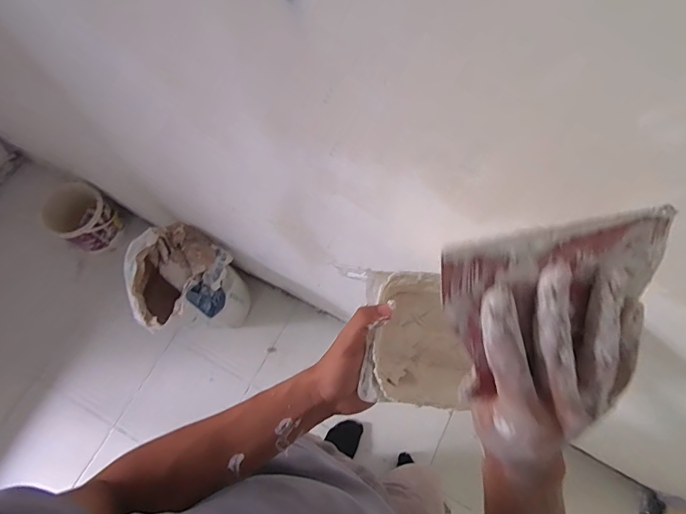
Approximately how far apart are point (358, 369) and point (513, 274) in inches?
8.65

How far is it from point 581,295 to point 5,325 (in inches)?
73.45

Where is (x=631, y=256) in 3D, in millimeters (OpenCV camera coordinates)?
(157, 0, 228)

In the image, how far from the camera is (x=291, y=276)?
114.3 cm

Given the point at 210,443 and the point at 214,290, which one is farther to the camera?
the point at 214,290

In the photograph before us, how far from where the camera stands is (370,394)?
1.338ft

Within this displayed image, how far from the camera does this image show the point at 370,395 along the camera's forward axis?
40.8cm

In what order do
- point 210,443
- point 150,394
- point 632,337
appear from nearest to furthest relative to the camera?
point 632,337 < point 210,443 < point 150,394

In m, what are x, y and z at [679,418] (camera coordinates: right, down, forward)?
(0.824, 0.396, 1.021)

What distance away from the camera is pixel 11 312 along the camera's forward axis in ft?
5.08

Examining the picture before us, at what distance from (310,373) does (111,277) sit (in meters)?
1.47

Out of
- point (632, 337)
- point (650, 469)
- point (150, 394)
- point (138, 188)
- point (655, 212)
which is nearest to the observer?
point (655, 212)

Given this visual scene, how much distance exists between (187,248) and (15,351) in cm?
91.3

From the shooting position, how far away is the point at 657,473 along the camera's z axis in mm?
1091

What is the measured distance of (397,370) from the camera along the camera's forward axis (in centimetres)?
41.9

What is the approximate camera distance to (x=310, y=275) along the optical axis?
3.639ft

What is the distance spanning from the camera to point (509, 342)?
0.22 metres

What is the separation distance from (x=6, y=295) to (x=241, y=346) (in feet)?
2.88

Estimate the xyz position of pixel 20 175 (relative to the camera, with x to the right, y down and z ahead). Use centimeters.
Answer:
(-108.8, -27.5, 150.1)

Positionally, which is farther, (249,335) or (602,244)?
(249,335)

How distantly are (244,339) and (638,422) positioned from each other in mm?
1131

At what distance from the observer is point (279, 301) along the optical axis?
148.8cm

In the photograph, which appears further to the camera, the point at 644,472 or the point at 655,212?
the point at 644,472
